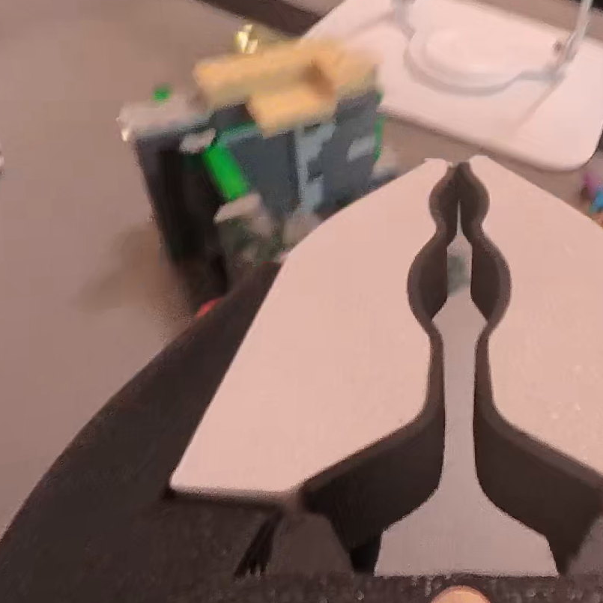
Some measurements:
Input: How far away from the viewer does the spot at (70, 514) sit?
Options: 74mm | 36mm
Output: 74mm
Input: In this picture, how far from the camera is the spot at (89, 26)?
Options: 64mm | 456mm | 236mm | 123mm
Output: 456mm
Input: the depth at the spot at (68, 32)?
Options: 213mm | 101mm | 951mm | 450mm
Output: 450mm
